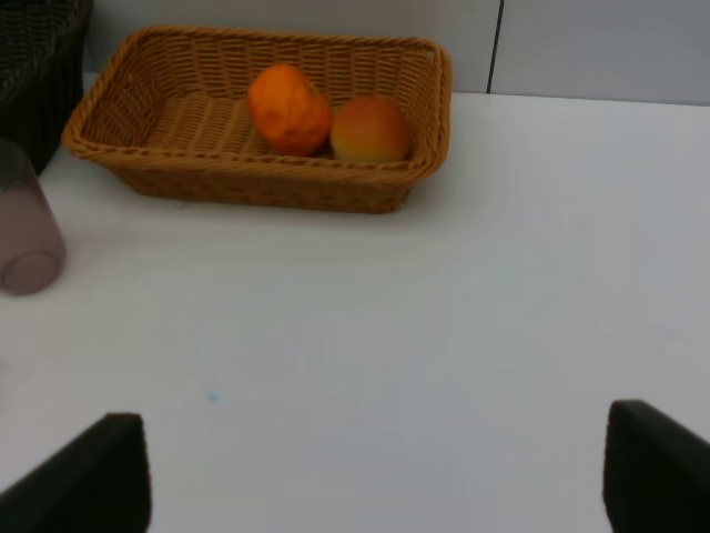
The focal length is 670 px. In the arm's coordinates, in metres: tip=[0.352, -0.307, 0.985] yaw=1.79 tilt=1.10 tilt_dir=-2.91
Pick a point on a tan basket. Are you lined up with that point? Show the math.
Tan basket: at (254, 183)
Spot straight below the gripper: below the image
Error right in the image ~ -0.087 m
Error up in the image ~ 0.332 m
Image right, in the arm's axes = (cos(yaw), sin(yaw)) = (cos(1.79), sin(1.79)) = (-0.217, 0.976)
Image up, in the arm's axes = (-sin(yaw), cos(yaw)) = (-0.976, -0.217)
Move = error right * image right + error up * image up = -0.087 * (-0.217, 0.976) + 0.332 * (-0.976, -0.217) = (-0.305, -0.157) m
New position = tip + move = (0.352, -0.307) + (-0.305, -0.157) = (0.047, -0.464) m
Length of the move = sqrt((-0.305)**2 + (-0.157)**2) = 0.343 m
Lined up (within 0.02 m)? 0.343 >= 0.02, so no
